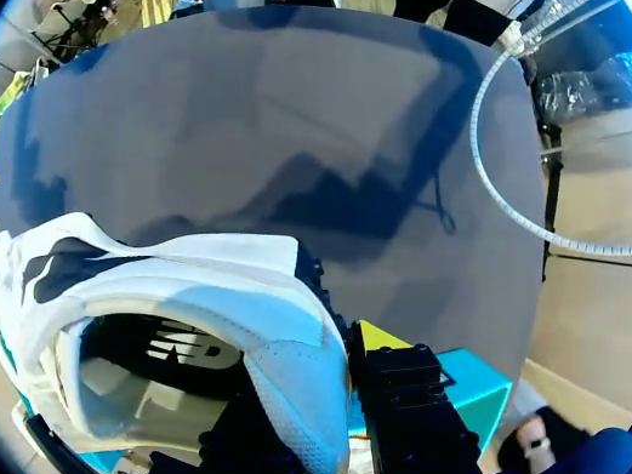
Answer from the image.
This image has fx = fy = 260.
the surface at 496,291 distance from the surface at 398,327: 9 in.
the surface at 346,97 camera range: 14 in.
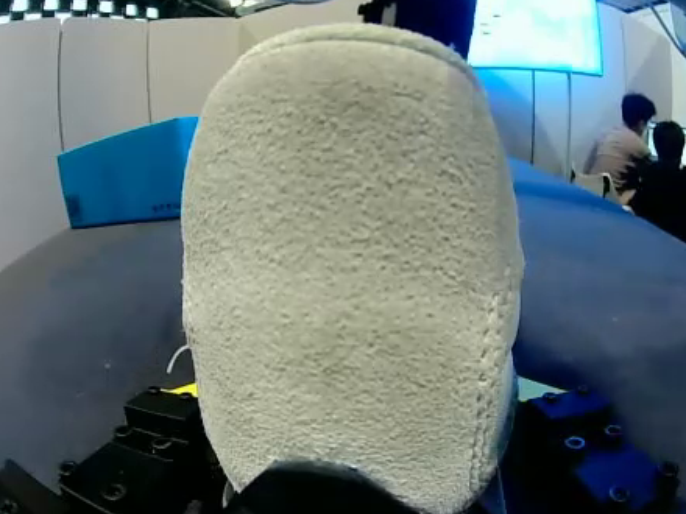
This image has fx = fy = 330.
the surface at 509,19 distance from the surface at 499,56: 10 in.
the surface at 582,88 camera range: 57 in.
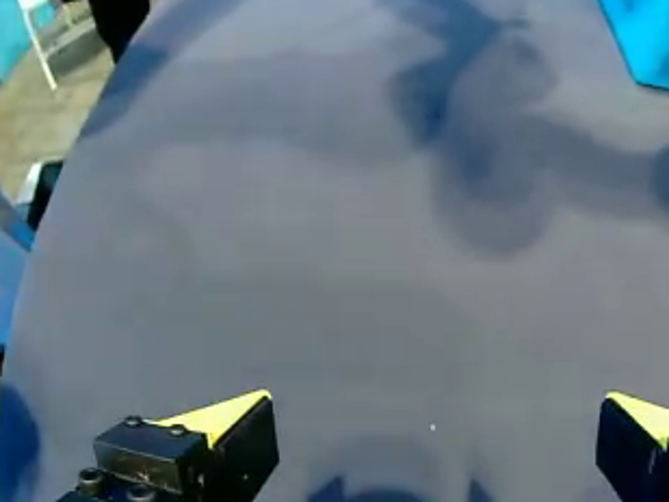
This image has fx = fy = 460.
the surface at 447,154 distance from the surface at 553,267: 5 in.
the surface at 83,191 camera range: 17 in.
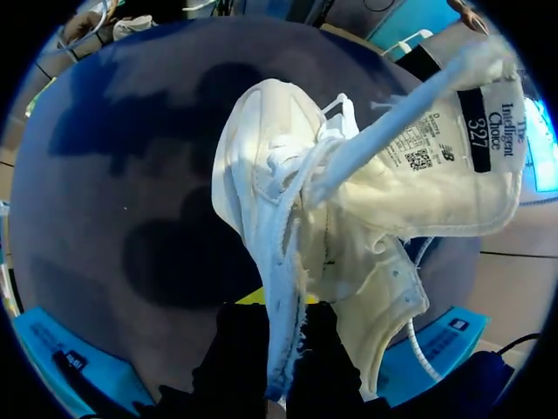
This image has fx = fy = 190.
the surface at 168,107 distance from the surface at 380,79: 15 in.
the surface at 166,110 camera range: 7 in.
